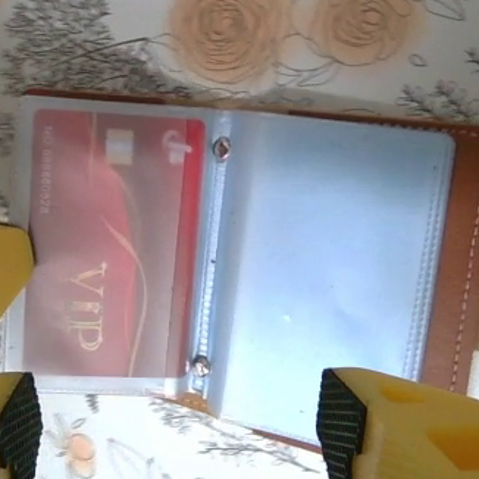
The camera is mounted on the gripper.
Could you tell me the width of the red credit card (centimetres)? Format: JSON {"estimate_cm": 5.1}
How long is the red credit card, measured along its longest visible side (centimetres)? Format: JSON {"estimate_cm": 8.4}
